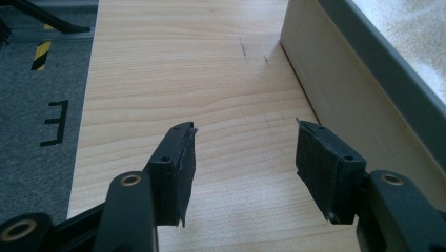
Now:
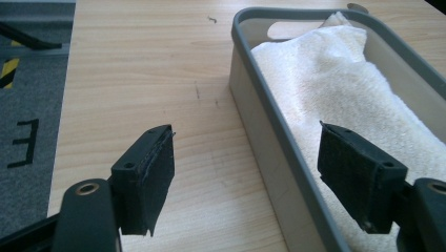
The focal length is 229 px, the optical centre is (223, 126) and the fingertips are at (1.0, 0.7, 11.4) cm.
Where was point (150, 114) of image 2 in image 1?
[190, 70]
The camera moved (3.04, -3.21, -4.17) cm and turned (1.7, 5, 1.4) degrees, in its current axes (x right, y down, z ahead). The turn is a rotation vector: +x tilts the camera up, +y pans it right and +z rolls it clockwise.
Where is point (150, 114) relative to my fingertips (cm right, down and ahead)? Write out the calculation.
In image 1: (190, 70)
Lens distortion: small
Corrected for the turn = (190, 70) rotated by (-1.7, -5, -1.4) degrees = (168, 77)
Disparity in y = 77 − 114 = -37 px
Pixels from centre = 77 − 126 = -49 px
Depth = (focal length × move down − pixels from centre × move ahead) / disparity = (229 × (-3.21) − (-49) × (-4.17)) / (-37) = (-735.09 − 204.33) / (-37) = -939.42 / (-37) = 25.4 cm
Right of the camera = (x − centre x) × depth / focal length = (150 − 223) × 25.4 / 229 = -8.1 cm
Down from the camera = (y − centre y) × depth / focal length = (114 − 126) × 25.4 / 229 = -1.3 cm
From the fingertips = (right, down, depth) − fingertips = (-8.1, -1.3, 25.4) − (1.0, 0.7, 11.4) = (-9.1, -2.0, 14.0) cm
Between the fingers? no
